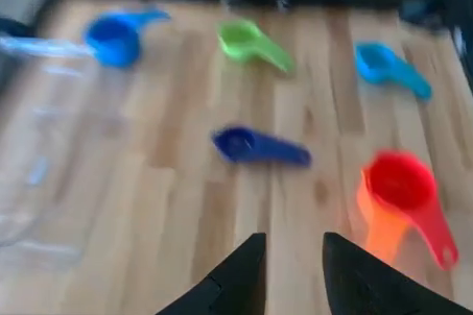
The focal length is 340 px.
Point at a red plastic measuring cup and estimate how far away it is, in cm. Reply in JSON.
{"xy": [398, 201], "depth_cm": 38.4}
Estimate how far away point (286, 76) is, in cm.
55.0
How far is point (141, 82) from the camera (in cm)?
53.1
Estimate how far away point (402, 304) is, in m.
0.062
